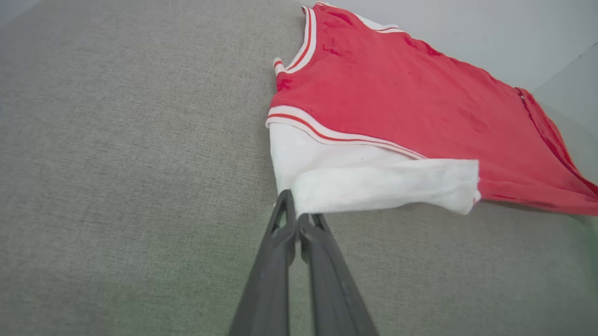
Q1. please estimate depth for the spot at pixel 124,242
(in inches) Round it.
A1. Depth: 5in.

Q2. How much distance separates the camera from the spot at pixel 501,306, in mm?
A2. It's roughly 186mm from the lens.

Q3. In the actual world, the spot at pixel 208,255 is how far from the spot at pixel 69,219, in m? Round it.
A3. It comes to 0.09m.

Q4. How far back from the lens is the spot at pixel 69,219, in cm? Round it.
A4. Looks like 13cm.

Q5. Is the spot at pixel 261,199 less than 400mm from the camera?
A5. yes

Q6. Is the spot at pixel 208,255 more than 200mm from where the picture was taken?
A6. no

